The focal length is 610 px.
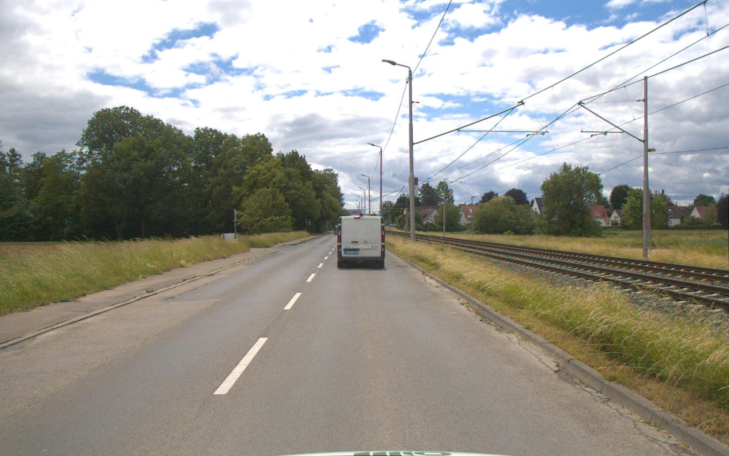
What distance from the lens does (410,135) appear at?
29629 millimetres

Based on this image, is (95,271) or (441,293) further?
(95,271)

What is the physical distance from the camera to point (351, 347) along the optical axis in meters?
8.12

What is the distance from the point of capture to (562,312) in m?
8.37

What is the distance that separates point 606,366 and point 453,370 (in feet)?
5.38

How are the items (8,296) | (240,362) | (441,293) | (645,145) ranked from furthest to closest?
(645,145)
(441,293)
(8,296)
(240,362)

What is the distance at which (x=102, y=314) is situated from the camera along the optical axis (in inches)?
474

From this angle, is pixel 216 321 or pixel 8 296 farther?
pixel 8 296

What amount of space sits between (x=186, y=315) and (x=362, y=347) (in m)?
4.80

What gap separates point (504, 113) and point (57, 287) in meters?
21.7

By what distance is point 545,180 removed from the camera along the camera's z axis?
73.5 meters

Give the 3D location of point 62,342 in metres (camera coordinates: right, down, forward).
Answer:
(-4.62, 1.68, 9.18)

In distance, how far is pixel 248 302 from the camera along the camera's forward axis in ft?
43.6

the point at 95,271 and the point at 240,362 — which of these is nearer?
the point at 240,362

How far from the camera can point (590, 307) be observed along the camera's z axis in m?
7.25

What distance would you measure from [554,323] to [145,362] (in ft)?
19.2

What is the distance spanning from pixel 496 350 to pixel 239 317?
16.1 feet

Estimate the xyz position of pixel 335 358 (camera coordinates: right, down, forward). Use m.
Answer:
(-0.42, 1.53, 7.34)

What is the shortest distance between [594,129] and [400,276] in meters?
14.7

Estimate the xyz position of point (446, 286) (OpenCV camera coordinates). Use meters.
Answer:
(2.03, 1.58, 16.37)

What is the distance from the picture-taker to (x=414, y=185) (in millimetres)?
29614

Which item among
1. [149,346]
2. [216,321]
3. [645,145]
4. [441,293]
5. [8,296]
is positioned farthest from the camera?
[645,145]

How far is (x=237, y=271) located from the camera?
23.3 m
